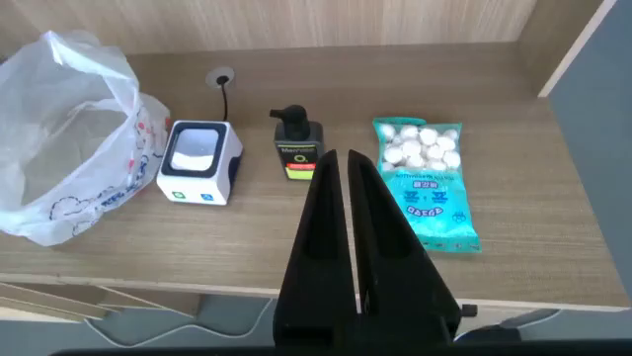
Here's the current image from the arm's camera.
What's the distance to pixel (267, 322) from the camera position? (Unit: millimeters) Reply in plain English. Looking through the camera, pixel (267, 322) is about 1016 millimeters away.
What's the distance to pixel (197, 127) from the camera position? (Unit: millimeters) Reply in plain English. Looking through the camera, pixel (197, 127) is about 493 millimeters away.
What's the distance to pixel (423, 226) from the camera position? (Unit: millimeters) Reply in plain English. Looking through the camera, pixel (423, 226) is about 432 millimeters away.
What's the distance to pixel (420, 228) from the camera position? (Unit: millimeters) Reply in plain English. Looking through the camera, pixel (420, 228) is about 433 millimeters away.
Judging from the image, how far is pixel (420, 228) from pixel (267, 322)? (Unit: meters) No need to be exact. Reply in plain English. Taking depth into account, pixel (420, 228) and pixel (267, 322) are 0.76 meters apart.
